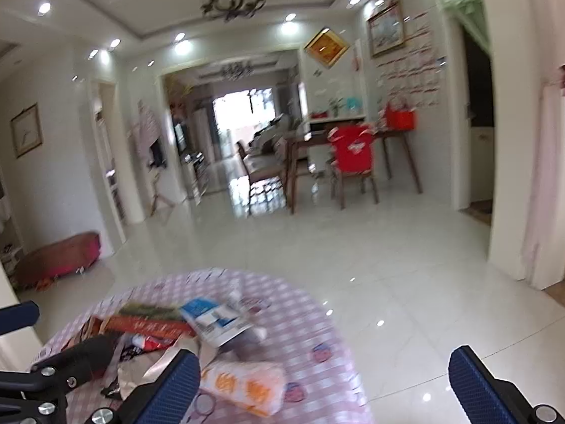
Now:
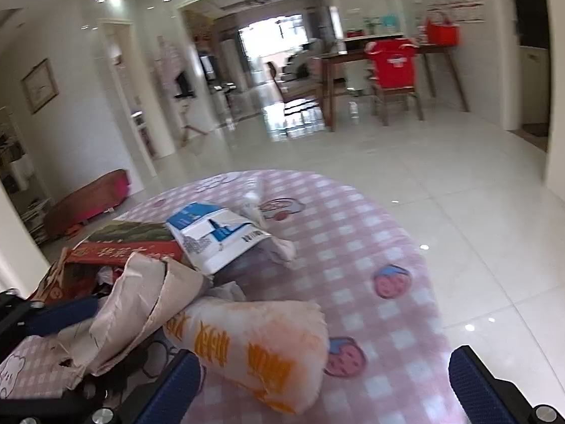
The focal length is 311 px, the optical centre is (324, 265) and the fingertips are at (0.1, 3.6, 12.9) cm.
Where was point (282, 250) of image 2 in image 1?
[258, 334]
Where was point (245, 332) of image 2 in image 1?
[245, 376]
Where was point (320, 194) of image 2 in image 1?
[281, 295]
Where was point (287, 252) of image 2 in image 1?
[261, 335]
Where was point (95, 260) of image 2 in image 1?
[130, 330]
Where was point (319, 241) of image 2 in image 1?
[280, 329]
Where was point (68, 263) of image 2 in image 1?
[107, 329]
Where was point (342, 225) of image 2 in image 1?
[295, 318]
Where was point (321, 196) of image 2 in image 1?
[282, 297]
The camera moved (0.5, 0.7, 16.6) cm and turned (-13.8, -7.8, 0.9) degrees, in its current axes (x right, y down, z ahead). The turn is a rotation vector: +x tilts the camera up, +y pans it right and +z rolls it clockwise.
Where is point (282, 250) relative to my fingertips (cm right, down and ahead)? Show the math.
In image 1: (258, 334)
Lens distortion: too large to triangulate
Depth ≈ 24.2 cm
Right of the camera = (x - centre x) × depth / focal length = (282 - 324) × 24.2 / 311 = -3.3 cm
Down from the camera = (y - centre y) × depth / focal length = (250 - 265) × 24.2 / 311 = -1.2 cm
From the fingertips = (right, down, depth) - fingertips = (-3.3, -1.2, 24.2) - (0.1, 3.6, 12.9) = (-3.4, -4.8, 11.3) cm
Between the fingers? no
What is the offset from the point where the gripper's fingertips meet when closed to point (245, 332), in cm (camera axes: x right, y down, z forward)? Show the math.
In image 1: (245, 376)
Lens distortion: too large to triangulate
Depth ≈ 14.5 cm
Right of the camera ≈ -3.8 cm
Down from the camera ≈ 3.3 cm
From the fingertips = (right, down, depth) - fingertips = (-3.8, 3.3, 14.5) - (0.1, 3.6, 12.9) = (-3.9, -0.3, 1.6) cm
Between the fingers? no
